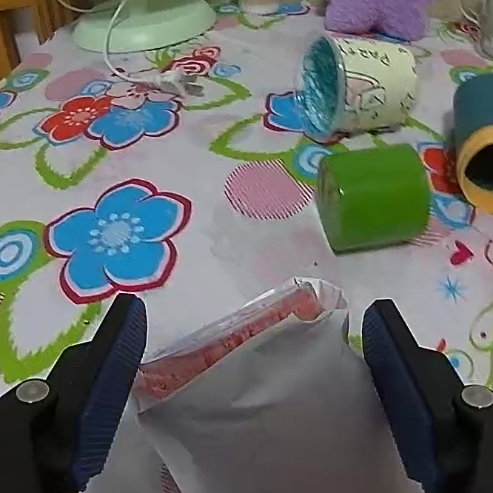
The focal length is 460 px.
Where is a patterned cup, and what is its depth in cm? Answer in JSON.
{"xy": [358, 88], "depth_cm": 28.3}
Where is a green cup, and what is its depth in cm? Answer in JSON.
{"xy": [373, 199], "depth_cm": 21.0}
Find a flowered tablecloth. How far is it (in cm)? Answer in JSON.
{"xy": [129, 129], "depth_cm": 33.7}
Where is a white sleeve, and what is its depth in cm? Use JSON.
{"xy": [284, 454], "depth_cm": 9.3}
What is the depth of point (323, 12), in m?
0.548
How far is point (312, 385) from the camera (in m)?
0.093
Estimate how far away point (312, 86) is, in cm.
34.4
